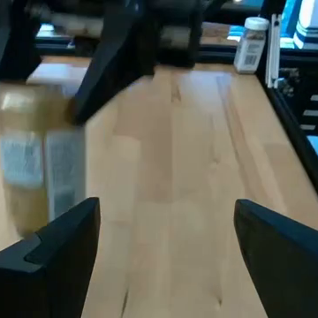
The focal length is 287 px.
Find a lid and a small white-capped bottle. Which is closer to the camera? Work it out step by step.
Lid: pixel (30, 101), depth ~ 16.7 cm
Small white-capped bottle: pixel (251, 44), depth ~ 58.6 cm
Compare the depths: 16.7 < 58.6
Answer: lid
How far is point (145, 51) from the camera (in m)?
0.198
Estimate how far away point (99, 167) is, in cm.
40.1
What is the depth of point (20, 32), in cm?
20.7
